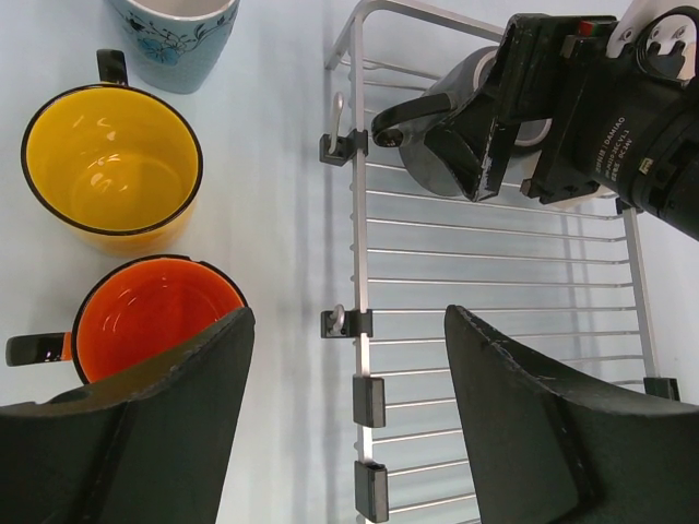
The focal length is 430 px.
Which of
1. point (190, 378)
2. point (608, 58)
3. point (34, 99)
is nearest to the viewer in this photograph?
point (190, 378)

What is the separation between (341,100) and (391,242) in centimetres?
12.9

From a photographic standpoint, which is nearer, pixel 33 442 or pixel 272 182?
pixel 33 442

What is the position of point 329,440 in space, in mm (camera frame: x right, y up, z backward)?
(-19, -137, -333)

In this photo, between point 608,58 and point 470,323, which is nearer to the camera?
point 470,323

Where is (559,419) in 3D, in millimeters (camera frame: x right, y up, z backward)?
(33, -25, -68)

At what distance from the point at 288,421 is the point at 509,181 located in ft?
1.037

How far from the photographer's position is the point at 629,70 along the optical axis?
0.209m

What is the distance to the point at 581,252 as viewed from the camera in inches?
18.67

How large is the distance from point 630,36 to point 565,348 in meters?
0.321

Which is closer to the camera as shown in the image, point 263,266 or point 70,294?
point 70,294

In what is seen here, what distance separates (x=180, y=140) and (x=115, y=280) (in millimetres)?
97

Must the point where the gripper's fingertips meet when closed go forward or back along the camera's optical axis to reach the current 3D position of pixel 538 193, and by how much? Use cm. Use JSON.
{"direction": "forward", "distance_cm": 10.2}

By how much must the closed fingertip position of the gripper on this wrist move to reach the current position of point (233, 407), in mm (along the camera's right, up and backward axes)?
(-34, -24, 24)

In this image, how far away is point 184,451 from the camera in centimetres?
8.9

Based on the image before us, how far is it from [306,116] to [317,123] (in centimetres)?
1.1

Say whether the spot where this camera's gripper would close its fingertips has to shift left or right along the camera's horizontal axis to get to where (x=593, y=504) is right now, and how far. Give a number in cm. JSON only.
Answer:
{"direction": "right", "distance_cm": 3.8}

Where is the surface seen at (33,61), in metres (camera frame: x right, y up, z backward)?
(-0.227, 0.145, -0.300)

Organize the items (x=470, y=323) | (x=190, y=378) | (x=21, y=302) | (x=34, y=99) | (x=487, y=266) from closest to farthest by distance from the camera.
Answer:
(x=190, y=378)
(x=470, y=323)
(x=21, y=302)
(x=34, y=99)
(x=487, y=266)

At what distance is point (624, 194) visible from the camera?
0.211 metres

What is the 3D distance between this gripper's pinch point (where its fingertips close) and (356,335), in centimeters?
14.2

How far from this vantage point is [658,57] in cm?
20.8

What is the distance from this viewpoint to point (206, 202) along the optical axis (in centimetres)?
32.9

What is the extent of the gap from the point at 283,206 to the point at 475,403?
26.9 cm

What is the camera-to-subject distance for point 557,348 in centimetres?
43.6

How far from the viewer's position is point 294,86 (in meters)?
0.376

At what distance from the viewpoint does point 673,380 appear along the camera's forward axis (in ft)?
1.243
